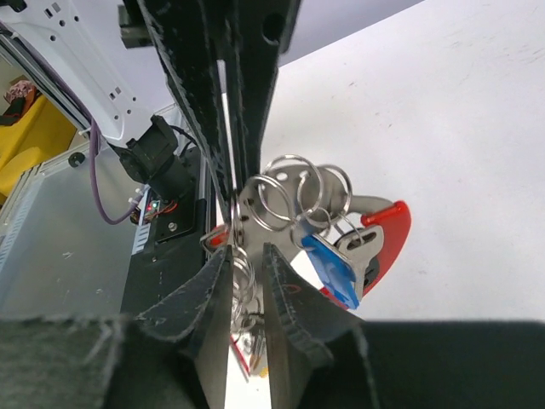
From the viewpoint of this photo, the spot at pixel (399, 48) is 0.621 m away.
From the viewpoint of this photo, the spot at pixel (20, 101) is 2.788 m away.
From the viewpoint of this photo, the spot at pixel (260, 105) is 0.135 m away.
